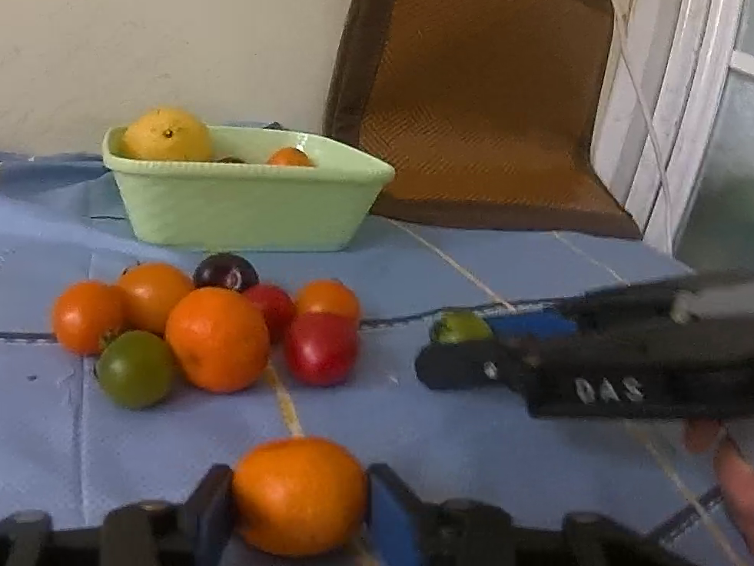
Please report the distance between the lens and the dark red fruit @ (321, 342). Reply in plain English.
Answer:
It's 213 millimetres away.
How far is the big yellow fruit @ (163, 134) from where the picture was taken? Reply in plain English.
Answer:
Depth: 361 millimetres.
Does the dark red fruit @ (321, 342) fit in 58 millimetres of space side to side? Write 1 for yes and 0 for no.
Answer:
1
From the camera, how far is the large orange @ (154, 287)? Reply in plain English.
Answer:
228 millimetres.
